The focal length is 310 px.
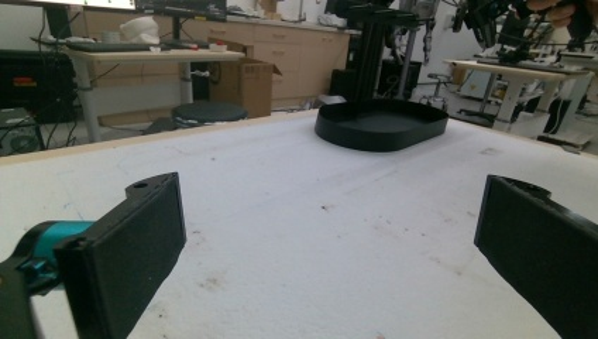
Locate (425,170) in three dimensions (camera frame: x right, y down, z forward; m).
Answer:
(0.162, 0.001, 0.394)

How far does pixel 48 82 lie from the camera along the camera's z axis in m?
1.961

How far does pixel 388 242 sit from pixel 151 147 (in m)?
0.302

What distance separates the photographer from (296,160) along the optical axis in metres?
0.385

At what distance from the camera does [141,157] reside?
0.354m

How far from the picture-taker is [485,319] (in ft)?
0.609

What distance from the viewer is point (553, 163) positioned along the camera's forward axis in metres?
0.467

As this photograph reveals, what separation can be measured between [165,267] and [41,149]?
5.563ft

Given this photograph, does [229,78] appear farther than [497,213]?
Yes

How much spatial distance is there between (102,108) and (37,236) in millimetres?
1987

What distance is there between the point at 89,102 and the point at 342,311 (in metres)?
1.835

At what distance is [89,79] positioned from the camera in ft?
5.085

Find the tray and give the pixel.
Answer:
(381,130)

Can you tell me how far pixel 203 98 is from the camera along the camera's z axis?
2538mm

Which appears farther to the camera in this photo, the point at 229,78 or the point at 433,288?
the point at 229,78

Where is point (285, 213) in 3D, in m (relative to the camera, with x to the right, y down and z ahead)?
(-0.012, 0.039, 0.273)

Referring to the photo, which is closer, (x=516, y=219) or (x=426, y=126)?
(x=516, y=219)

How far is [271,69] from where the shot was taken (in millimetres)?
2389
